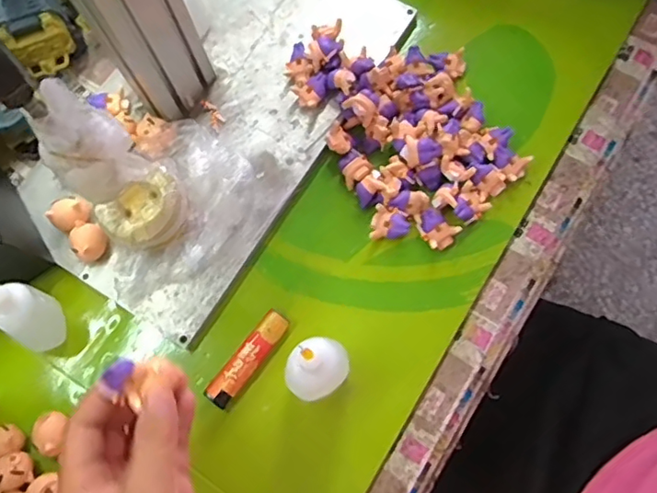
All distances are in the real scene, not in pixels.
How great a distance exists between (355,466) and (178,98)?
32.1 centimetres

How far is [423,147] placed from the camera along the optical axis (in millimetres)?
451

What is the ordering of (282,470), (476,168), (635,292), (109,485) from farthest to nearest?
1. (635,292)
2. (476,168)
3. (282,470)
4. (109,485)

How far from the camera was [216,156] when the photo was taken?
469 mm

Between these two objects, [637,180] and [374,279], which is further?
[637,180]

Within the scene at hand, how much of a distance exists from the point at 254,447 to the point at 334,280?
0.451 feet

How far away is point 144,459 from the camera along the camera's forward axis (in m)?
0.300

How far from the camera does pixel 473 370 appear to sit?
16.96 inches

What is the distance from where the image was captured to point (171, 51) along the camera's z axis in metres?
0.441

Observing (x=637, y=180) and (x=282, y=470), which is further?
(x=637, y=180)

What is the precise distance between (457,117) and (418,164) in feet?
0.189

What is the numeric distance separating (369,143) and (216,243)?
0.496 ft

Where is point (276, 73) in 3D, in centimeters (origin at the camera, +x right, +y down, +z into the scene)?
(-4.6, -15.2, 50.9)

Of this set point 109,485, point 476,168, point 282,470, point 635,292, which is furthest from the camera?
point 635,292

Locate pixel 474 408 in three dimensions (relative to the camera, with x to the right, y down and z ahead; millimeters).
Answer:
(107, 119, 426)

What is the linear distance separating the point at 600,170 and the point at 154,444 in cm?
39.6

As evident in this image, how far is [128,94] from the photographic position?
502 millimetres

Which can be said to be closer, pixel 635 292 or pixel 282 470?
pixel 282 470

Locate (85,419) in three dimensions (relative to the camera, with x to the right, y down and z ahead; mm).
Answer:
(-135, 96, 322)

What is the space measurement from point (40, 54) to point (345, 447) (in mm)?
412

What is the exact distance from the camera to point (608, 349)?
0.514 metres

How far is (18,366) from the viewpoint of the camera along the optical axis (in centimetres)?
46.1

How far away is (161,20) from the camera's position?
1.357 feet
